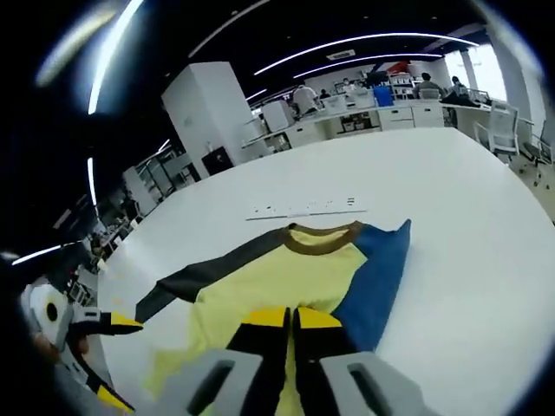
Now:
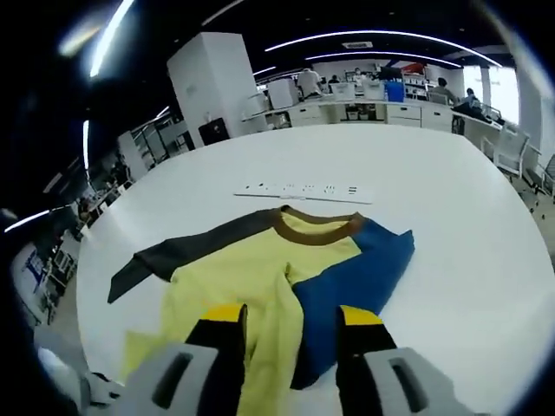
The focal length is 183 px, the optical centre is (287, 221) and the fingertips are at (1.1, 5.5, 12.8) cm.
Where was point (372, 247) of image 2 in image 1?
[372, 249]
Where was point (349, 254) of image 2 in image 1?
[353, 258]
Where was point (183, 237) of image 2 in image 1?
[203, 261]
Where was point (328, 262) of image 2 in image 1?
[336, 268]
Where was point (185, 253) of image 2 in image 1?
[207, 275]
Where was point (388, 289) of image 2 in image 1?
[395, 287]
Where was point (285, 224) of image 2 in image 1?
[294, 240]
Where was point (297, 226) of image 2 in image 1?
[305, 240]
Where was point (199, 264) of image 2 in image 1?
[222, 283]
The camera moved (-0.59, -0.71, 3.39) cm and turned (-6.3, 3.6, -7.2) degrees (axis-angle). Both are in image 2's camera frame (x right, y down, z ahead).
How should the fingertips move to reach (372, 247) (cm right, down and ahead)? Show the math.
Same point in image 1: (372, 249)
Lens distortion: small
Corrected for the turn = (372, 249) rotated by (6.3, -3.6, 7.2) degrees = (355, 238)
Disparity in x = 355 - 372 = -17 px
Pixels from centre = 355 - 287 = 68 px
Depth = (focal length * move right - pixels from centre * move ahead) / disparity = (183 * (-0.59) - 68 * 3.39) / (-17) = (-107.97 - 230.52) / (-17) = -338.49 / (-17) = 19.9 cm
Right of the camera ~ 10.1 cm
Down from the camera ~ 3.1 cm
From the fingertips = (right, down, depth) - fingertips = (10.1, 3.1, 19.9) - (1.1, 5.5, 12.8) = (9.0, -2.4, 7.1) cm
Between the fingers? no
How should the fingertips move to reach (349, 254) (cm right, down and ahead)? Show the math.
Same point in image 1: (353, 258)
Lens distortion: small
Corrected for the turn = (353, 258) rotated by (6.3, -3.6, 7.2) degrees = (336, 244)
Disparity in x = 336 - 349 = -13 px
Pixels from centre = 336 - 287 = 49 px
Depth = (focal length * move right - pixels from centre * move ahead) / disparity = (183 * (-0.59) - 49 * 3.39) / (-13) = (-107.97 - 166.11) / (-13) = -274.08 / (-13) = 21.1 cm
Right of the camera ~ 7.5 cm
Down from the camera ~ 4.0 cm
From the fingertips = (right, down, depth) - fingertips = (7.5, 4.0, 21.1) - (1.1, 5.5, 12.8) = (6.4, -1.5, 8.3) cm
Between the fingers? no
